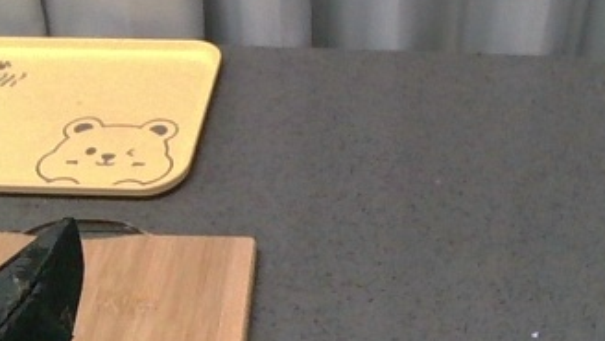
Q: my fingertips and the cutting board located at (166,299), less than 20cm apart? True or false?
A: false
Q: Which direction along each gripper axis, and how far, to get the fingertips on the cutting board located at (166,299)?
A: left: 9.3cm, then down: 26.4cm, then forward: 23.3cm
